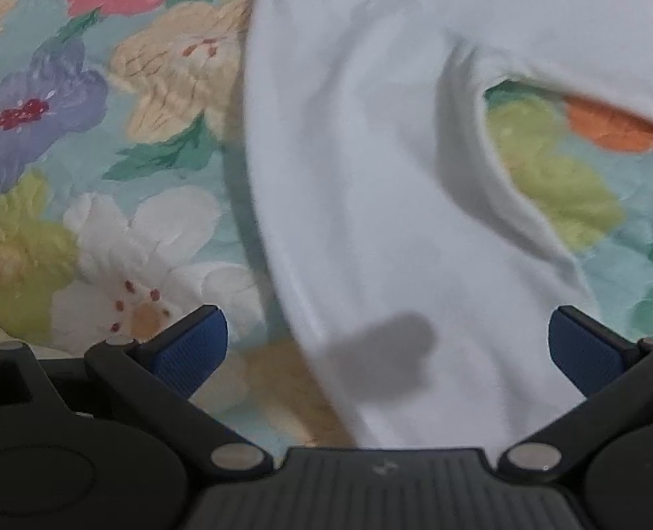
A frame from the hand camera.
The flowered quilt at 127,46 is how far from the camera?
about 33.5 centimeters

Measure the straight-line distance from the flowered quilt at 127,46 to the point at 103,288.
about 18.9 centimeters

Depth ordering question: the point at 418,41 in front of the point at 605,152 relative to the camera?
no

